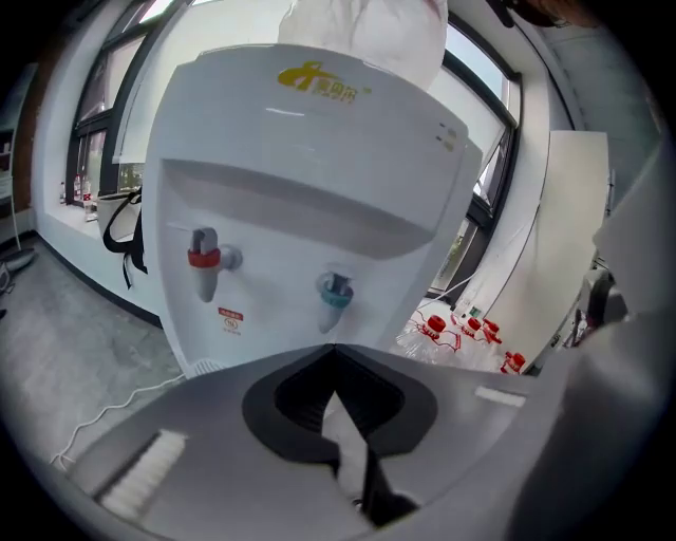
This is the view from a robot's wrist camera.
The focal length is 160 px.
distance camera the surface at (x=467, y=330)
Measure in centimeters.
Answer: Around 57.4 centimeters.
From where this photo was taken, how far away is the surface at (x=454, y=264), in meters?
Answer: Depth: 1.086 meters.
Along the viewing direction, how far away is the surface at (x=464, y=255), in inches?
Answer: Looks like 40.4 inches.
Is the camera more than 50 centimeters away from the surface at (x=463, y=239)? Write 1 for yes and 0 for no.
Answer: 1
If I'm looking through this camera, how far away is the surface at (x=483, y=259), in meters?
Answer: Depth: 0.906 meters.
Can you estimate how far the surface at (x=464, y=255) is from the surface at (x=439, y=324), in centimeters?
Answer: It's about 79.1 centimeters.
